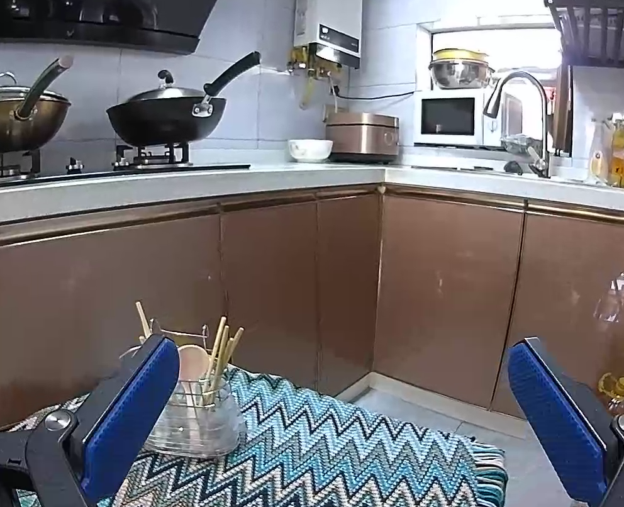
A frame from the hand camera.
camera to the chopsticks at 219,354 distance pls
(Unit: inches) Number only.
16.7

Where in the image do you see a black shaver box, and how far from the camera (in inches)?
Not in frame

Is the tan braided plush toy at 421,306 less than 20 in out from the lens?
Not in this picture

